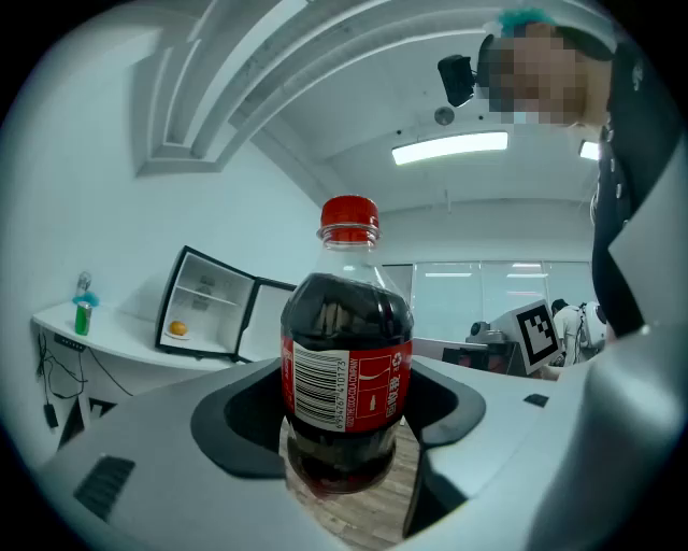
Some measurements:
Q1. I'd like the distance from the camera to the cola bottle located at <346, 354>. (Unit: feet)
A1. The cola bottle located at <346, 354> sits about 0.2 ft away.

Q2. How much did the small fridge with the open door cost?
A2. I can't tell the fridge's price from the photo.

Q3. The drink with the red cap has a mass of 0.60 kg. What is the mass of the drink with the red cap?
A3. The drink with the red cap has a mass of 0.60 kg.

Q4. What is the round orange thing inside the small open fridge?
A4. An orange fruit

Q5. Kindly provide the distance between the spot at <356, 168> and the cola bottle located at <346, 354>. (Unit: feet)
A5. Straight line: 8.9 ft.

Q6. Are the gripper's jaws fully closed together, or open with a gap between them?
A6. Open with a gap

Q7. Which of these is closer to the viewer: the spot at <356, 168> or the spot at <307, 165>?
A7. It looks like the spot at <307, 165> is nearer.

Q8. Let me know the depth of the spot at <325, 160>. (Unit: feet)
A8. Estimated at 7.0 ft.

